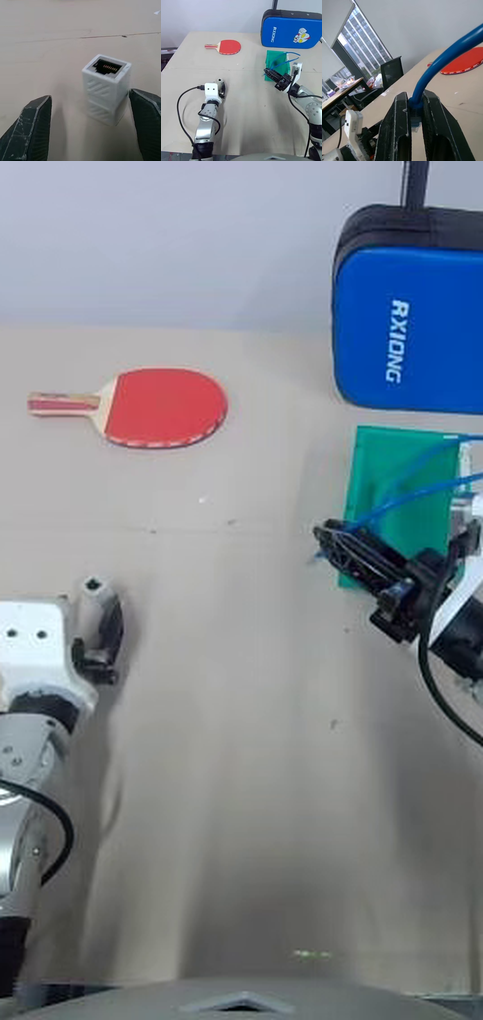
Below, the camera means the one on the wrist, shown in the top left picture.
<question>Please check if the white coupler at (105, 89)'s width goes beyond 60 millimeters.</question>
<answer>No.</answer>
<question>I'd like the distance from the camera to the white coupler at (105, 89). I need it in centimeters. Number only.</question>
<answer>9.0</answer>
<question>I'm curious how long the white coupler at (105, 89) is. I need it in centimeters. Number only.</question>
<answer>3.7</answer>
